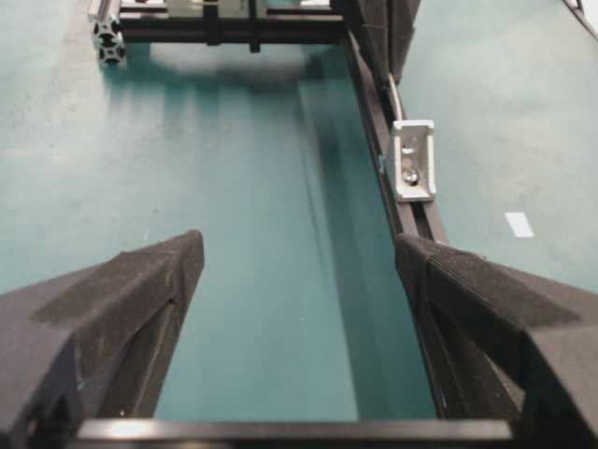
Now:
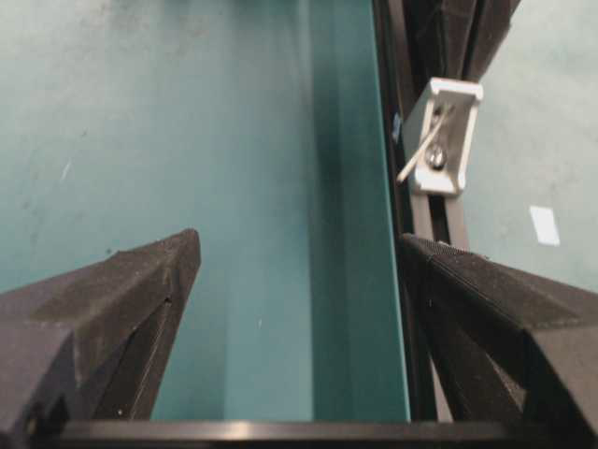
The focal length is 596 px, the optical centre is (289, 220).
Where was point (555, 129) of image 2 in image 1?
[518, 154]
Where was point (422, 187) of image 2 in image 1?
[404, 197]
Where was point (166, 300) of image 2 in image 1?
on the gripper
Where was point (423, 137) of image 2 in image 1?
[397, 162]
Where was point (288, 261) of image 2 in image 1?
[317, 274]
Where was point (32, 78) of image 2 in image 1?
[112, 177]
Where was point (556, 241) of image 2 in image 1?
[531, 234]
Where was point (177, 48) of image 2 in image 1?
[213, 142]
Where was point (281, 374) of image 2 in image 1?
[324, 352]
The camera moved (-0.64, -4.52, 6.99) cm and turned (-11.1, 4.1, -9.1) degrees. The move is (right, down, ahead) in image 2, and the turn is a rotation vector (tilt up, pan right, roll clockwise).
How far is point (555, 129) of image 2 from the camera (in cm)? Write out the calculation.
Same point in image 1: (518, 154)
Lens distortion: small
Corrected for the turn = (518, 154) rotated by (11.1, -4.1, 9.1) degrees = (494, 72)
Shift in x = 494 - 555 = -61 px
Pixels from centre = 494 - 289 = 205 px
Depth = (focal length * move right - pixels from centre * move ahead) / shift = (596 * (-0.64) - 205 * 6.99) / (-61) = (-381.44 - 1432.95) / (-61) = -1814.39 / (-61) = 29.7 cm
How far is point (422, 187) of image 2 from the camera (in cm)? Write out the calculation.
Same point in image 1: (404, 197)
Lens distortion: small
Corrected for the turn = (404, 197) rotated by (11.1, -4.1, 9.1) degrees = (374, 96)
Shift in y = 96 - 187 = -91 px
Pixels from centre = 96 - 220 = -124 px
Depth = (focal length * move down - pixels from centre * move ahead) / shift = (596 * (-4.52) - (-124) * 6.99) / (-91) = (-2693.92 - (-866.76)) / (-91) = -1827.16 / (-91) = 20.1 cm
